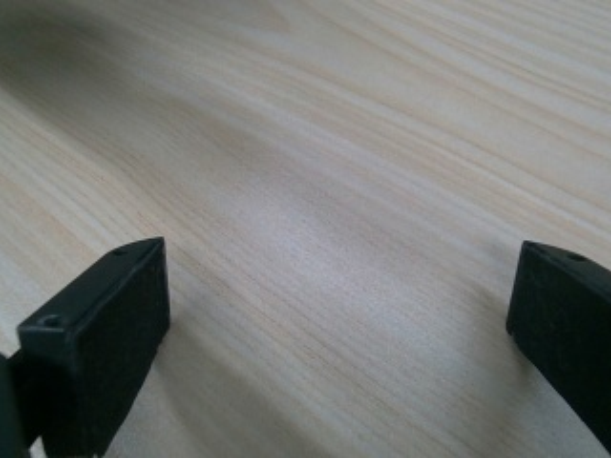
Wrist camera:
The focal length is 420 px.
1. So is the spot at pixel (273, 226) further from the camera than 20 cm, would you say?
no
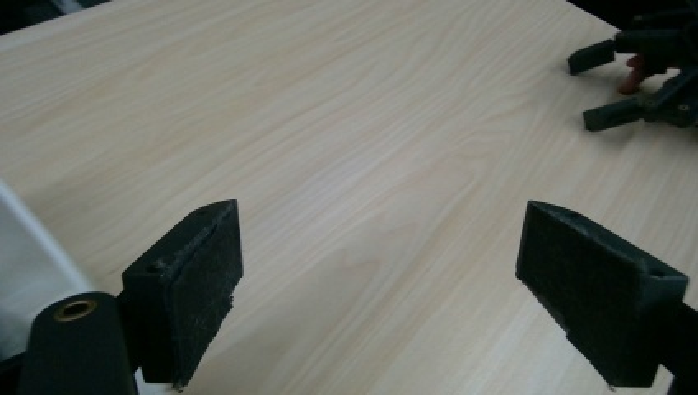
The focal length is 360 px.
2. So is the spot at pixel (185, 175) further from the camera than 10 cm, would you say?
yes
